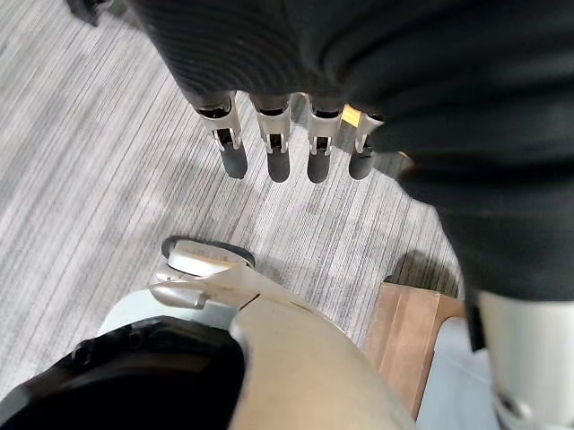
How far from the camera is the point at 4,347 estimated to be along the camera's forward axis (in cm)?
46.0

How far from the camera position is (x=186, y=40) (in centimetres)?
6.8

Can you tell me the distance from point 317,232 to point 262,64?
579 millimetres

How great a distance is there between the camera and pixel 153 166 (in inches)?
21.57

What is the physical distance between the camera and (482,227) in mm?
61

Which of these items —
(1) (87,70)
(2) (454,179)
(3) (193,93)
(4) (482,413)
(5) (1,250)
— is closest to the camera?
(2) (454,179)

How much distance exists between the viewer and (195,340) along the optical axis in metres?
0.109

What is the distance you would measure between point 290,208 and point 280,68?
554 mm

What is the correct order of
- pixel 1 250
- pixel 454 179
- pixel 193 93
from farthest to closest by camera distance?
pixel 1 250 > pixel 193 93 > pixel 454 179

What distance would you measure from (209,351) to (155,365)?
1.8 centimetres

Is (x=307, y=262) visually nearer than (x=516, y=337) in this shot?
No

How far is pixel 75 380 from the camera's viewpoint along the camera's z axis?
0.293 feet

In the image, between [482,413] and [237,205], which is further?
[237,205]

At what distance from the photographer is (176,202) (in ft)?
1.821

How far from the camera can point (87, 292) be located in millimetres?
501

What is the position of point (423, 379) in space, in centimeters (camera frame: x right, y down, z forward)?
(23.2, 28.1, 49.5)

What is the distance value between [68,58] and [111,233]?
34.7cm

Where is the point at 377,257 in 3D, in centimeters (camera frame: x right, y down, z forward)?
(20.8, 8.5, 69.3)

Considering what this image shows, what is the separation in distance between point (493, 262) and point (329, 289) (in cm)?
60.0

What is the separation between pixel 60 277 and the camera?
49.1 cm

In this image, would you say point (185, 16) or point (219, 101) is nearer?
point (185, 16)

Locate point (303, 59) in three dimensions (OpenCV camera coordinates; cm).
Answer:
(0.2, -4.1, 6.9)

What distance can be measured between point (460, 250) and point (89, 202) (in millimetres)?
617
